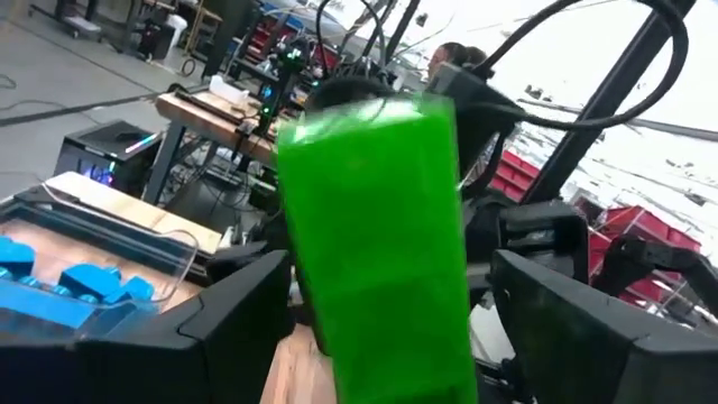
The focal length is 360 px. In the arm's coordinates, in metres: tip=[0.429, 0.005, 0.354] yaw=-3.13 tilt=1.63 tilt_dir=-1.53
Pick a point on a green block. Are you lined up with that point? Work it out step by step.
Green block: pixel (367, 156)
Spot straight below the gripper: below the image
Gap right in the image ≈ -0.025 m
Gap up in the image ≈ -0.030 m, after correcting for the viewing angle (in raw pixels, the point is above the landing spot)
Image right, in the arm's axes = (cos(yaw), sin(yaw)) = (cos(-3.13), sin(-3.13)) = (-1.000, -0.012)
Image up, in the arm's axes = (-sin(yaw), cos(yaw)) = (0.012, -1.000)
Move = gap right * image right + gap up * image up = -0.025 * (-1.000, -0.012) + (-0.030) * (0.012, -1.000) = (0.025, 0.030) m
New position = tip + move = (0.429, 0.005) + (0.025, 0.030) = (0.454, 0.035) m
Distance to move = sqrt(0.025^2 + 0.030^2) = 0.039 m
Lined up (within 0.02 m)? 0.039 >= 0.02, so no
